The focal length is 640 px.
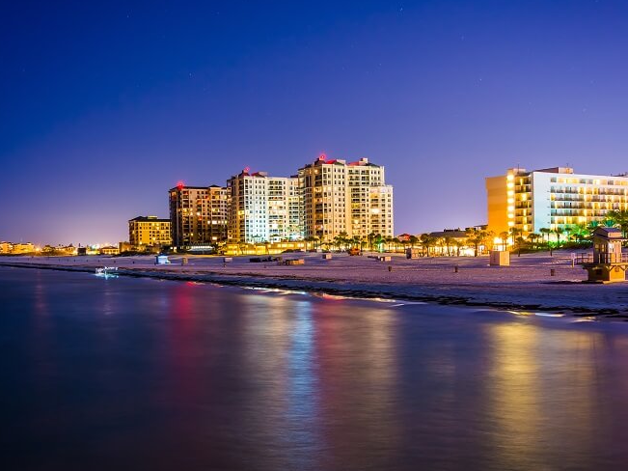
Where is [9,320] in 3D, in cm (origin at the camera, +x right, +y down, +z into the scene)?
(-1315, 369, 2843)

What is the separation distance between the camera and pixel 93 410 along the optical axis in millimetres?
11154

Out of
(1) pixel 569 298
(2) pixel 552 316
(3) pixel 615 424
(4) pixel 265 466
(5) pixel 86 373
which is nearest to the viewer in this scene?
(4) pixel 265 466

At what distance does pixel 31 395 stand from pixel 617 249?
3557cm

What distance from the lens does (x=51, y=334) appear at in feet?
75.8

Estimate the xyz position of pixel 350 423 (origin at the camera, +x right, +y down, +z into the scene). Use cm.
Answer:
(55, 280, 961)

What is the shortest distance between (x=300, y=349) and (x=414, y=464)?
10424 millimetres

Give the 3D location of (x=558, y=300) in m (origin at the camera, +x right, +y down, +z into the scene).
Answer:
(11.29, 3.02, 29.26)

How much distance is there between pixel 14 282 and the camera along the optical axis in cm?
6645

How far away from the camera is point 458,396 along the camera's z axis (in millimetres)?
11338

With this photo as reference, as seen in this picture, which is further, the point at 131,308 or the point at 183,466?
the point at 131,308

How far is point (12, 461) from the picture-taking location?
8235 millimetres

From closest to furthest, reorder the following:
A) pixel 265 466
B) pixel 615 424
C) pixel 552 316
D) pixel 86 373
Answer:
pixel 265 466 < pixel 615 424 < pixel 86 373 < pixel 552 316

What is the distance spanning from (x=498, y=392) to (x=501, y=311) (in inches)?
613

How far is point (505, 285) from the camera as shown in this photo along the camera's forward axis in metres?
40.4

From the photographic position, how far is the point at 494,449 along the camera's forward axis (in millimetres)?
8049

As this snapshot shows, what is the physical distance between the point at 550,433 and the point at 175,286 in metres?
46.3

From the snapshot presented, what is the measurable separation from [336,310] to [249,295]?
481 inches

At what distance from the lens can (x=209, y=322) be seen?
2542 centimetres

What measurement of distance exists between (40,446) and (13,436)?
0.90 meters

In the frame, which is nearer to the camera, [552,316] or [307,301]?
[552,316]

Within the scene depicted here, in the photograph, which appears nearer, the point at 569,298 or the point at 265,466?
the point at 265,466

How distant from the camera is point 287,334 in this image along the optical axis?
21.0 metres
